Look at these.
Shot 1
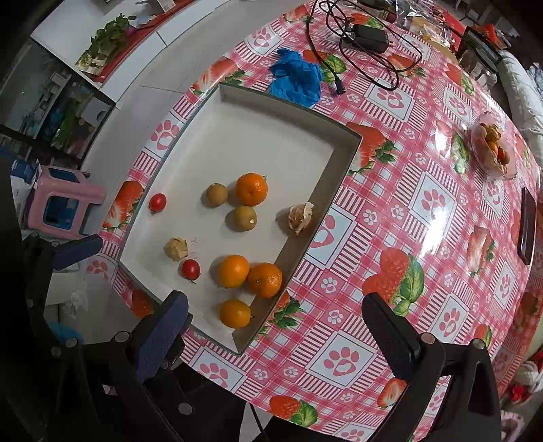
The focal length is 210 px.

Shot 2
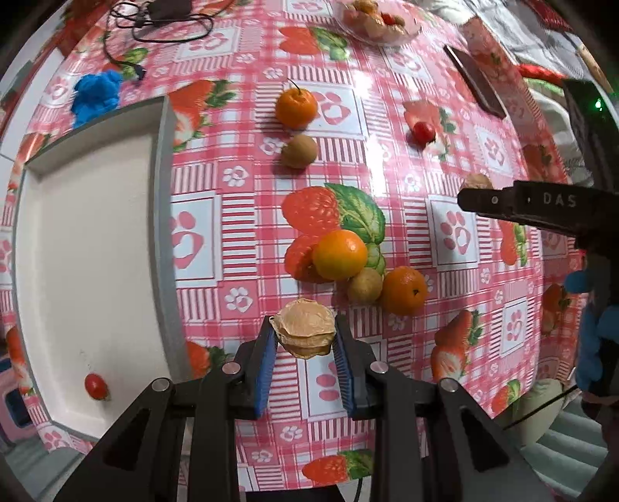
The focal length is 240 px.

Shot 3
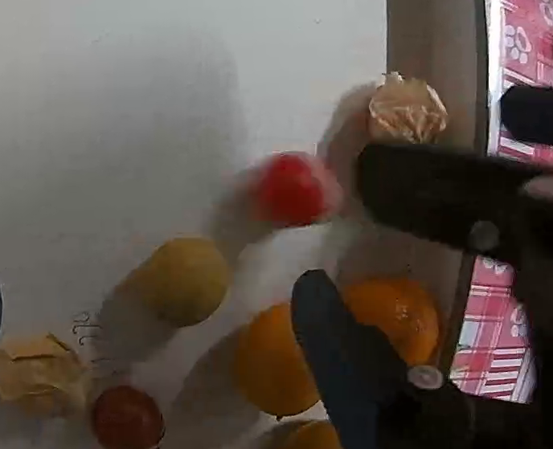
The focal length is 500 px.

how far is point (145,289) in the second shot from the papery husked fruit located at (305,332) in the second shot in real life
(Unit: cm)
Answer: It's about 13.2 centimeters.
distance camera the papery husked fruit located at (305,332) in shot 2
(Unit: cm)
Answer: Depth: 10.4 centimeters.
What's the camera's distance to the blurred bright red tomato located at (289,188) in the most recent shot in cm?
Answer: I'd say 15.3 centimeters.
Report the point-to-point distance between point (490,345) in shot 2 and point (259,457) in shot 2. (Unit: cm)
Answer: They're about 27.6 centimeters apart.
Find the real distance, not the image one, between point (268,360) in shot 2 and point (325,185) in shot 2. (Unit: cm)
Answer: Just about 13.9 centimeters.
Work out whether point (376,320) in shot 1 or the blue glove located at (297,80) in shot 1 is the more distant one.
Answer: I think the blue glove located at (297,80) in shot 1.
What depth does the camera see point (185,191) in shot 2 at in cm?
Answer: It's about 16.3 centimeters away.
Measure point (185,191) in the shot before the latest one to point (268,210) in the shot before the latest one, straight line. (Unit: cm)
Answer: Somewhere around 6.9 centimeters.
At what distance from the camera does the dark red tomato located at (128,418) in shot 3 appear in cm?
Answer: Estimated at 14.2 centimeters.
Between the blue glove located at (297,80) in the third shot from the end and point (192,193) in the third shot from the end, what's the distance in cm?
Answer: My estimate is 21.9 centimeters.
